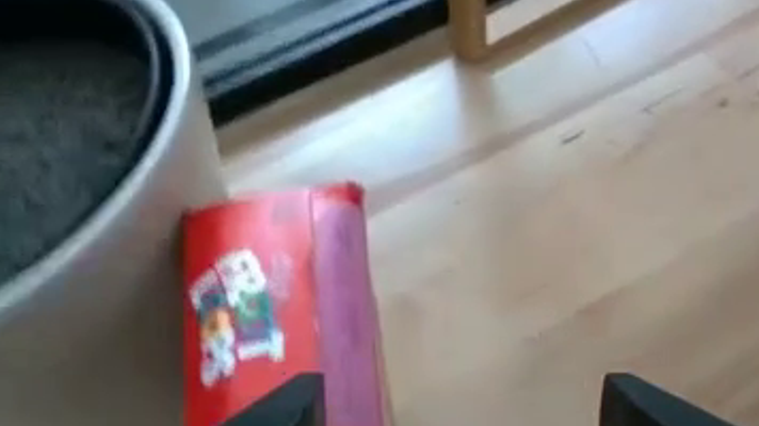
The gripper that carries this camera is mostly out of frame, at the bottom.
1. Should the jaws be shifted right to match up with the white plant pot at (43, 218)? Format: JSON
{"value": false}
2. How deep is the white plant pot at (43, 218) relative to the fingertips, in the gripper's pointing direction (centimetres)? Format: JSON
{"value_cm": 5.7}
